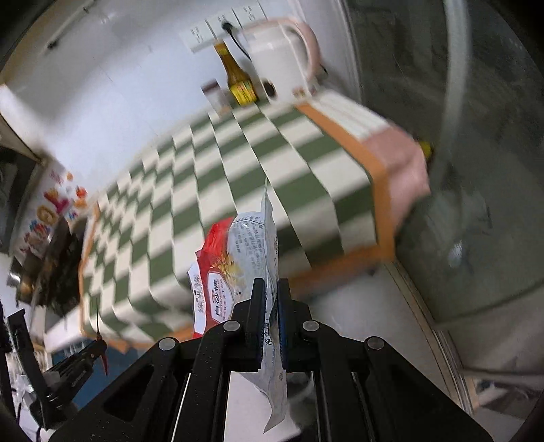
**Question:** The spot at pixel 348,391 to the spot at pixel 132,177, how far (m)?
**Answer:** approx 0.816m

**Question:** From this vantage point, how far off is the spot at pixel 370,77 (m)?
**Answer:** Roughly 0.418m from the viewpoint.

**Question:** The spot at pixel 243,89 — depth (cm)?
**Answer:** Maybe 49.6cm.

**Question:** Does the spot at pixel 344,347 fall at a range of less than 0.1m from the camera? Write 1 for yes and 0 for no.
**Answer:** 1

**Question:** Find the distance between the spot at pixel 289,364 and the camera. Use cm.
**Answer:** Looks like 6.5cm.

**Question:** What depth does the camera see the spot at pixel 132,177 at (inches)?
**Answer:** The spot at pixel 132,177 sits about 24.5in away.

